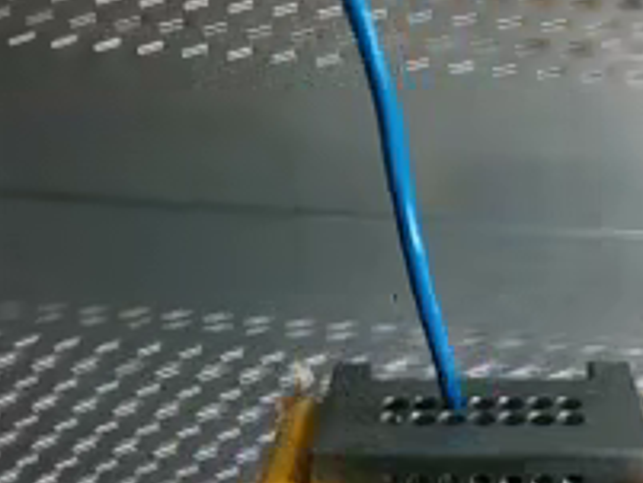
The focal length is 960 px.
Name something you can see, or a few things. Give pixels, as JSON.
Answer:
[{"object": "cable", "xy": [401, 158]}]

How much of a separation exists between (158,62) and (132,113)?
1.04 inches

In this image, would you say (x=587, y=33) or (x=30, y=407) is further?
(x=30, y=407)

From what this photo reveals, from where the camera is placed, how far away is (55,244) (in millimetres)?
481

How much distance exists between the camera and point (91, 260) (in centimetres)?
47.9

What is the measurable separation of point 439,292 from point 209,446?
139 millimetres

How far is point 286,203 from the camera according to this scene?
0.456 meters

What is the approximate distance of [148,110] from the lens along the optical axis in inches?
18.19

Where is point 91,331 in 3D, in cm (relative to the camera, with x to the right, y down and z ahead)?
(-10.9, 4.4, 48.5)

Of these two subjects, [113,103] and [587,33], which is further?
[113,103]

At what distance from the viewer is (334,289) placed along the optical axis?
45.9 centimetres

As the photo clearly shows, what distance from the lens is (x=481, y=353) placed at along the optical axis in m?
0.450

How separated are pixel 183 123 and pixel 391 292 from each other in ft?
0.402

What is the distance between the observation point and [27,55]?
46.9 cm

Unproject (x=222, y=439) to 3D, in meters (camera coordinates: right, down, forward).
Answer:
(-0.048, 0.098, 0.482)

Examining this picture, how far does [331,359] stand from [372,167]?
94mm

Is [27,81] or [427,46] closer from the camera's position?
[427,46]

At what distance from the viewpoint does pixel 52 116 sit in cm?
47.1
